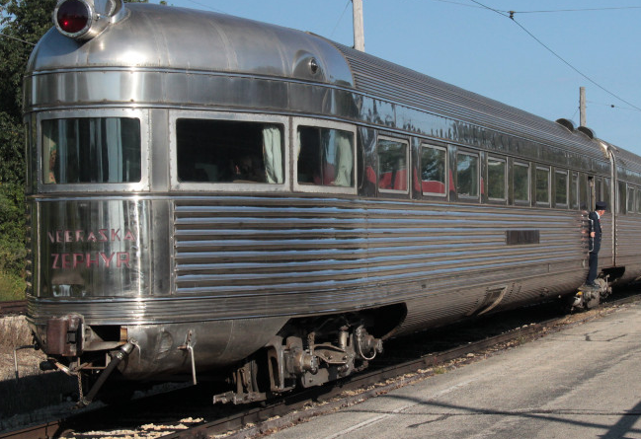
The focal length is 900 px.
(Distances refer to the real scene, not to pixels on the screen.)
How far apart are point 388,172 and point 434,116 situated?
144 cm

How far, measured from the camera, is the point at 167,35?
7481 mm

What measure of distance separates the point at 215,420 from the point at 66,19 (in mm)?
3514

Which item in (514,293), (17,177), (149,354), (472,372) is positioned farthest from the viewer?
(17,177)

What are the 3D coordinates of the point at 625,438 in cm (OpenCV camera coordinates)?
(233, 168, 676)

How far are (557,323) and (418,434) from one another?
8.90 meters

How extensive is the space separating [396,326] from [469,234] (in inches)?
76.3

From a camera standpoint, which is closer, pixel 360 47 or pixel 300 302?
pixel 300 302

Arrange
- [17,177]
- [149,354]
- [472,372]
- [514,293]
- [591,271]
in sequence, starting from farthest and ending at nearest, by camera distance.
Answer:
[17,177], [591,271], [514,293], [472,372], [149,354]

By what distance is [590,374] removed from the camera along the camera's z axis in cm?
975

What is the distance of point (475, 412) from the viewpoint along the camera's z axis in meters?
7.99

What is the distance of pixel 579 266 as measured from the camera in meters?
15.3

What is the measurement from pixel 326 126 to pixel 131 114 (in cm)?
179

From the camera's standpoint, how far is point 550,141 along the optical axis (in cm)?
1403

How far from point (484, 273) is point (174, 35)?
5410mm

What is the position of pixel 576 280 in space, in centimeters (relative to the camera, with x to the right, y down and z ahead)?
(441, 106, 1531)

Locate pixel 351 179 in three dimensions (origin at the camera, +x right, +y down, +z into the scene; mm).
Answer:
(286, -377, 8382)

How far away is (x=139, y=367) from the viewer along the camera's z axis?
711cm

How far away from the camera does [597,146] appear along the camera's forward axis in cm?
1736

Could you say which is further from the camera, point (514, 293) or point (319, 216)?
point (514, 293)

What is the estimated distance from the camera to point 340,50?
8790 millimetres

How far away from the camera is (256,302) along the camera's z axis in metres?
7.49
